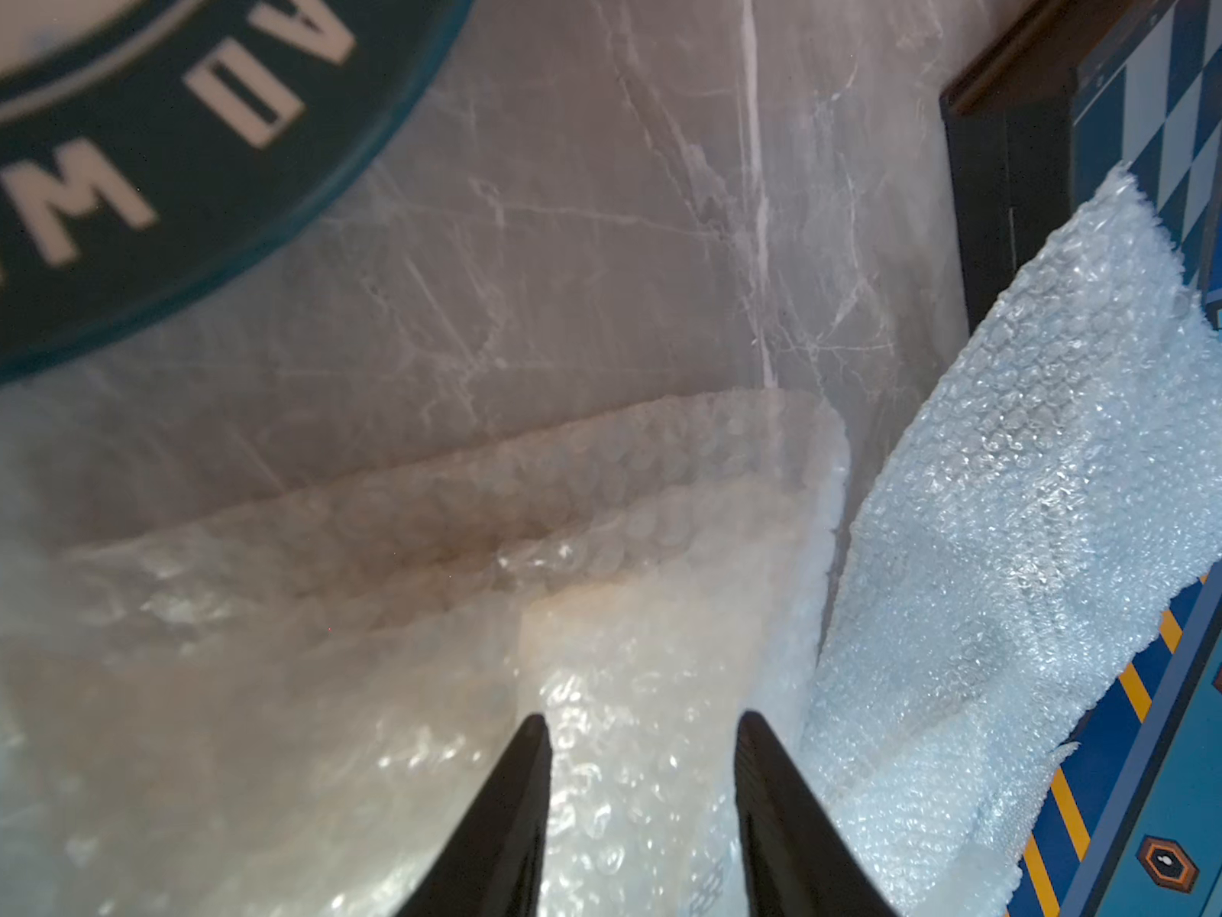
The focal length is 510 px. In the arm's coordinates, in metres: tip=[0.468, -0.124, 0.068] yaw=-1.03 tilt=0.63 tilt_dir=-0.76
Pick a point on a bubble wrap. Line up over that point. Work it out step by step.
Bubble wrap: at (1103, 437)
Spot straight below the gripper: (544, 615)
Gap right in the image ≈ 0.243 m
Gap up in the image ≈ 0.014 m
Image right, in the arm's axes = (cos(yaw), sin(yaw)) = (cos(-1.03), sin(-1.03)) = (0.515, -0.857)
Image up, in the arm's axes = (-sin(yaw), cos(yaw)) = (0.857, 0.515)
Move = gap right · image right + gap up · image up = 0.243 · (0.515, -0.857) + 0.014 · (0.857, 0.515) = (0.137, -0.201) m
Target = tip + move = (0.468, -0.124) + (0.137, -0.201) = (0.605, -0.325) m
Length of the move = √(0.137² + (-0.201)²) = 0.243 m
Lined up to begin with (within 0.02 m)? 0.243 ≥ 0.02, so no
